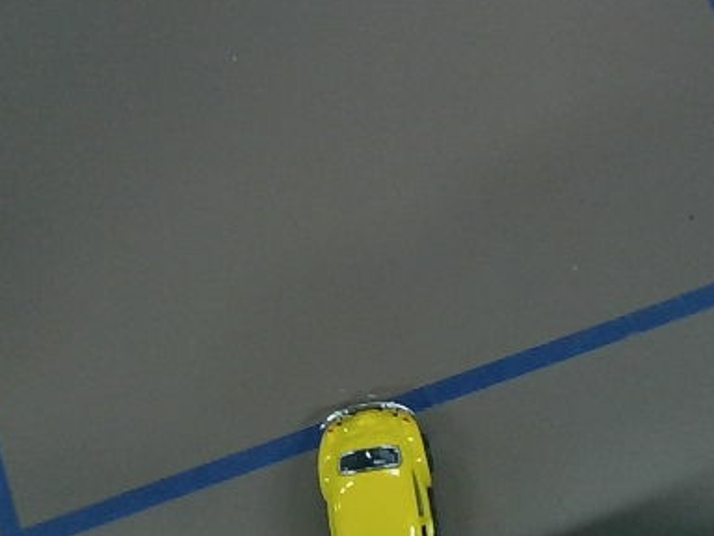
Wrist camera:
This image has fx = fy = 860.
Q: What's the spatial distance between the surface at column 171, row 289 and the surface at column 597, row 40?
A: roughly 0.224 metres
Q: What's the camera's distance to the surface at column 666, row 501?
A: Close to 0.351 metres.
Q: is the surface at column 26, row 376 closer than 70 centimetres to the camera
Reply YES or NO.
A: YES
